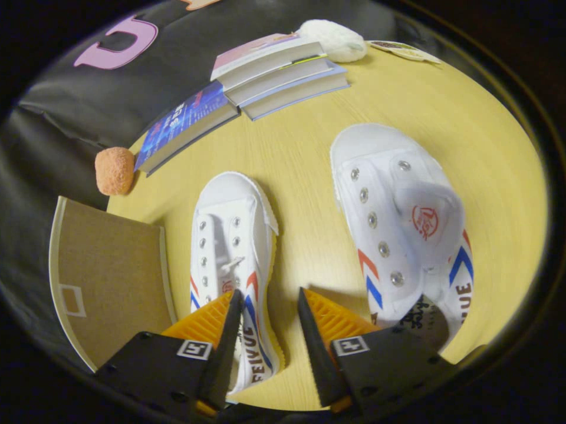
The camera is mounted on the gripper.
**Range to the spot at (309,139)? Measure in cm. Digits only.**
21.0

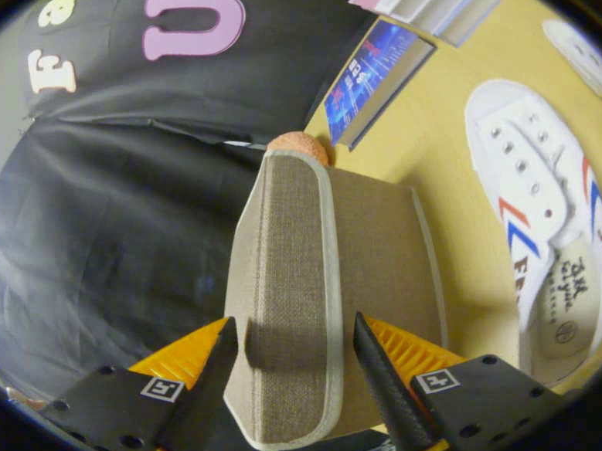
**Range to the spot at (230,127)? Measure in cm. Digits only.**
81.7

